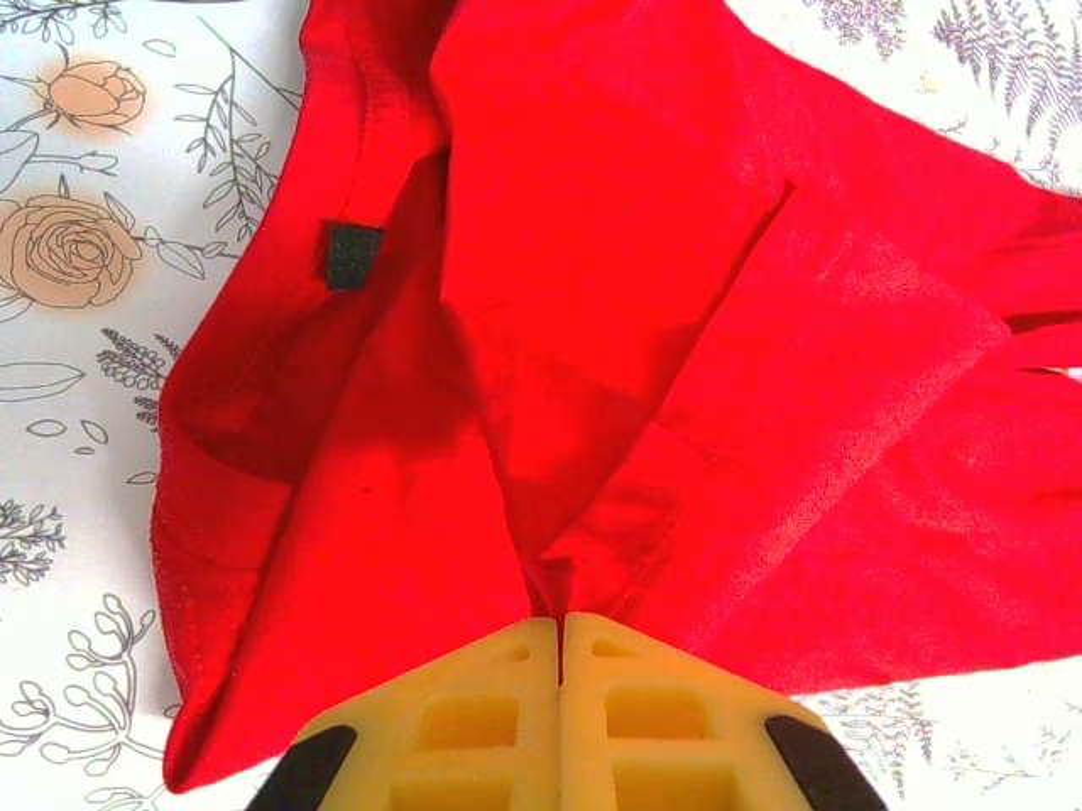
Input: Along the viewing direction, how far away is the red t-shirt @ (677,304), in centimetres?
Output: around 21.4 centimetres
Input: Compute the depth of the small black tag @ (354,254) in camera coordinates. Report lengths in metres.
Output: around 0.171 metres
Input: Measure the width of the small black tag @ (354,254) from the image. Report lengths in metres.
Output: around 0.012 metres
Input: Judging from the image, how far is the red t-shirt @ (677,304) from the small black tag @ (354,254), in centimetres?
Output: around 10.2 centimetres
